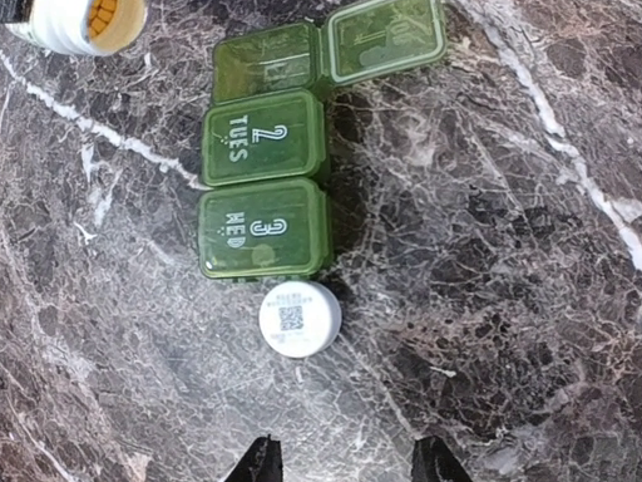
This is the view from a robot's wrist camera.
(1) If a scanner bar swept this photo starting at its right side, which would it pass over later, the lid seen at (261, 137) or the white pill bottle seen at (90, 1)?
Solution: The white pill bottle
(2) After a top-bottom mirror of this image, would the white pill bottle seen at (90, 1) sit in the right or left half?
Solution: Left
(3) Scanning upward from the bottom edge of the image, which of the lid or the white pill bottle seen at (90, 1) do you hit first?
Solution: The lid
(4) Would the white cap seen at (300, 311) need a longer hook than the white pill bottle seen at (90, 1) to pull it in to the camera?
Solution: Yes
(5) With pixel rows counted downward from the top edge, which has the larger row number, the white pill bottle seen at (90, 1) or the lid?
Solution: The lid
